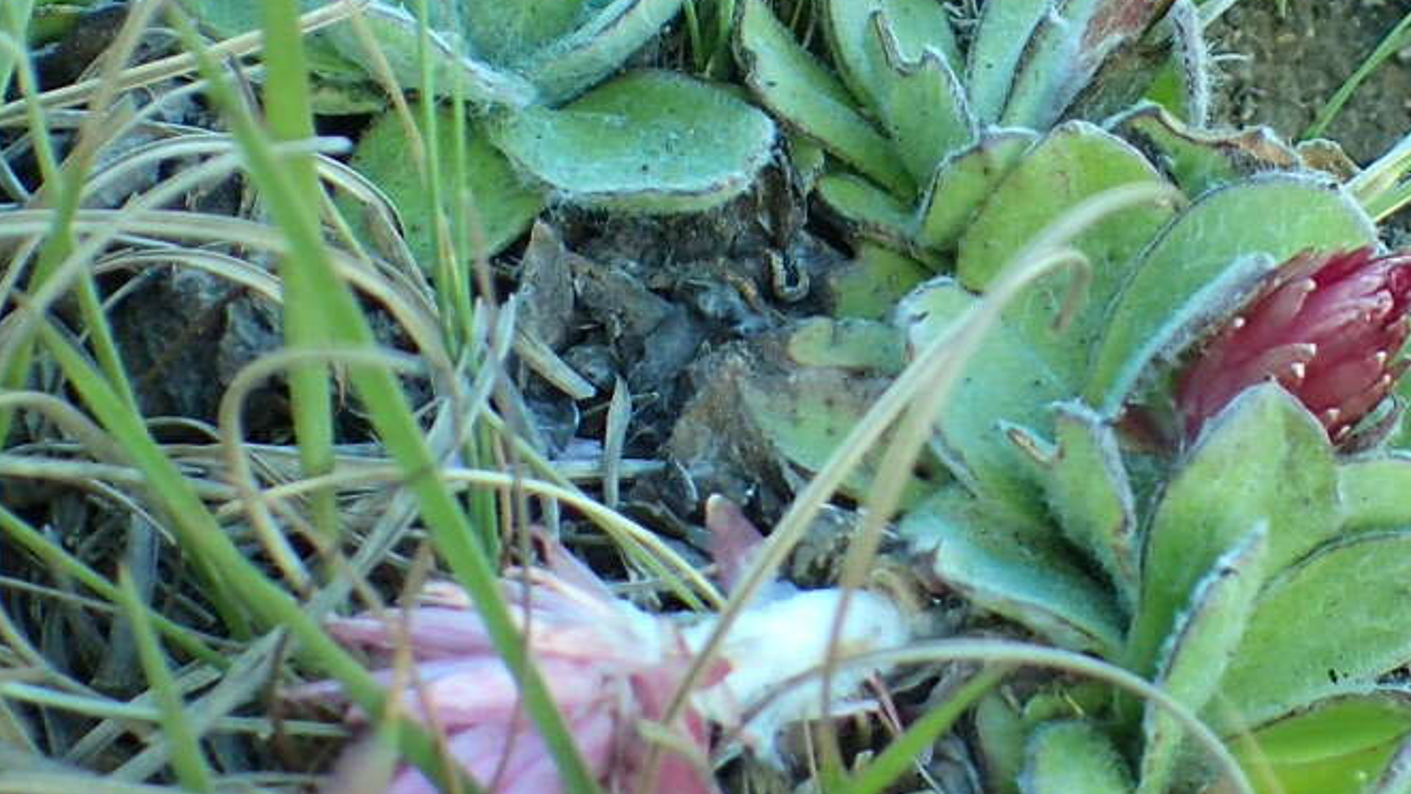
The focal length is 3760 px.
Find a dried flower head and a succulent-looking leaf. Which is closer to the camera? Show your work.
Dried flower head: at (611, 707), depth ≈ 30.5 cm
Succulent-looking leaf: at (1213, 270), depth ≈ 36.0 cm
Depths: 30.5 < 36.0
Answer: dried flower head
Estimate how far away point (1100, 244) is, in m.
0.368
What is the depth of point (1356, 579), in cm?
35.1
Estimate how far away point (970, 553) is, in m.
0.342
